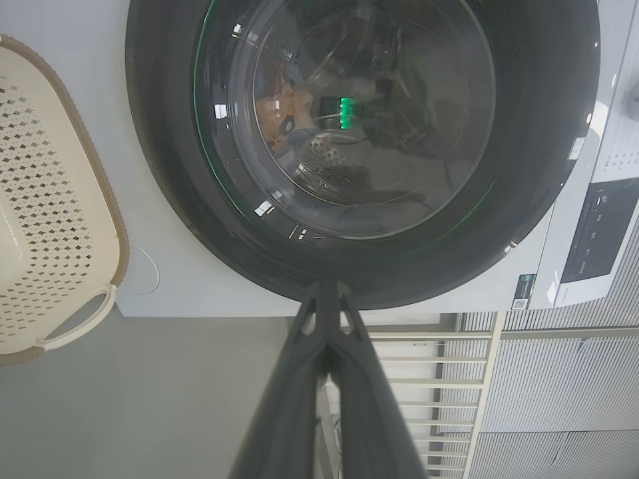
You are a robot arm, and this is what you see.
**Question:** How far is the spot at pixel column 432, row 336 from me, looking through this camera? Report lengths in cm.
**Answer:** approx. 150.8 cm

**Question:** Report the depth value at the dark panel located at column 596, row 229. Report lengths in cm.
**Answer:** approx. 37.3 cm

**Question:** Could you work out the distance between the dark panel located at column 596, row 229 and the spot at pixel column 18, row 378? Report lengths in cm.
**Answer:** approx. 74.0 cm

